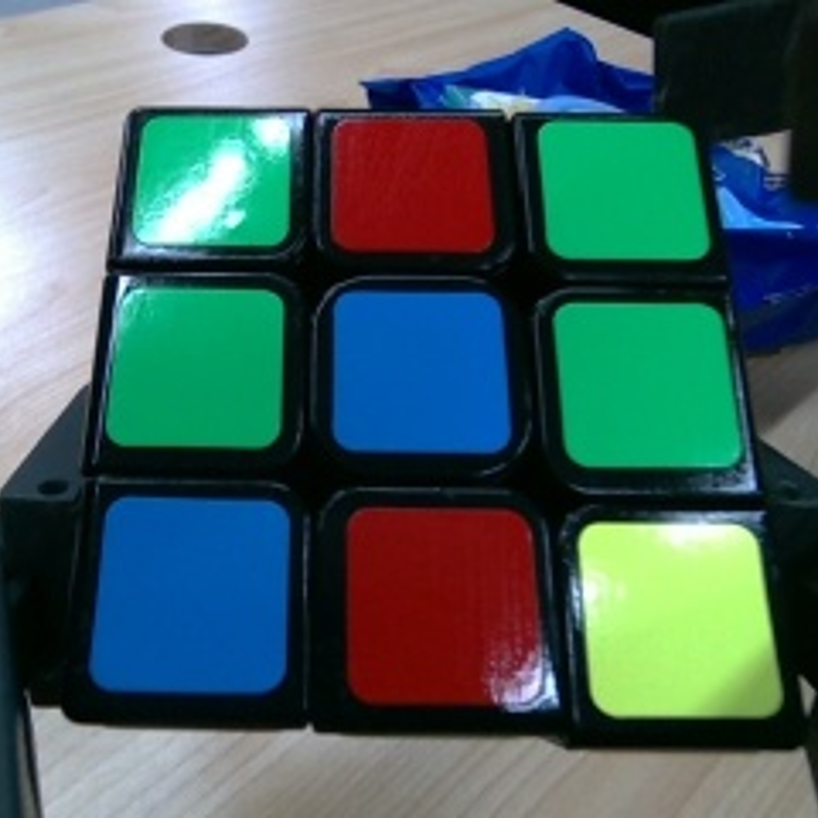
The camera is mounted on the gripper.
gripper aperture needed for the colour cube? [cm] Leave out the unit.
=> 7
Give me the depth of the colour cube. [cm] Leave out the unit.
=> 7
